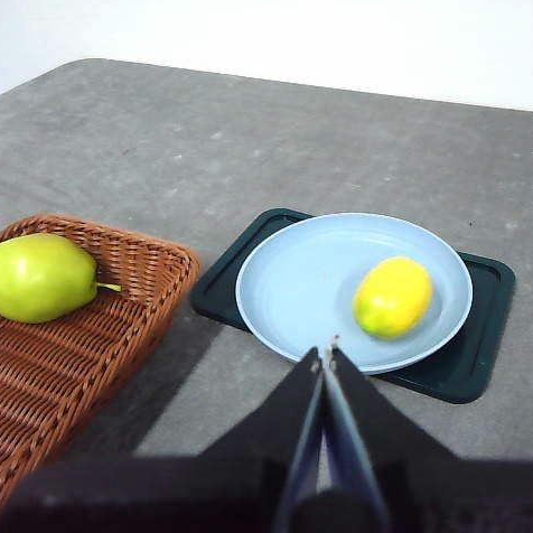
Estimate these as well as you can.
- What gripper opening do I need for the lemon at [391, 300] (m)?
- 0.071 meters
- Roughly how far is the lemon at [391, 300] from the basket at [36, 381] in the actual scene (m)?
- 0.280 meters
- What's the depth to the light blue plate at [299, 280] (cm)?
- 46.5 centimeters
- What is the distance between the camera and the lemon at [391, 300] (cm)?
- 37.9 centimeters
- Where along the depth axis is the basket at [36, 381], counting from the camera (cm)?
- 39.2 centimeters
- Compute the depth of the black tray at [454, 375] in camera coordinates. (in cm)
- 38.4 centimeters
